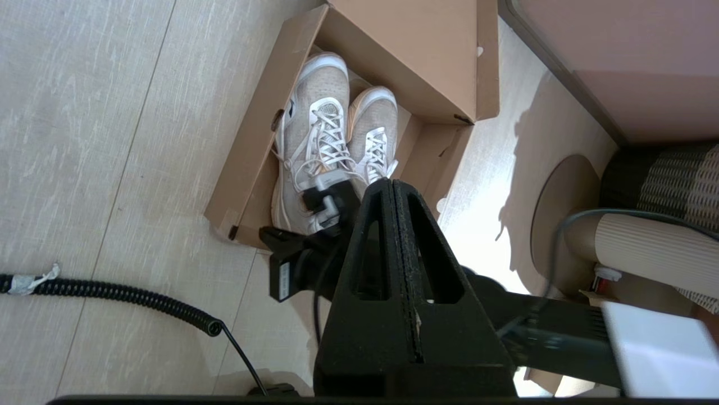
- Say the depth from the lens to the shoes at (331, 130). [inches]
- Roughly 20.1 inches.
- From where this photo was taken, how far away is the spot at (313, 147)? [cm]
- I'd say 49.8 centimetres.
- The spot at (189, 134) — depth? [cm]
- The camera is 47.2 centimetres from the spot at (189, 134).
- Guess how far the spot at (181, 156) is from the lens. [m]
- Somewhere near 0.472 metres.
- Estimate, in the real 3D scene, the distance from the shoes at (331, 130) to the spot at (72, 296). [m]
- Best guess: 0.374 metres.
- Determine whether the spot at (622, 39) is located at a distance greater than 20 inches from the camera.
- yes
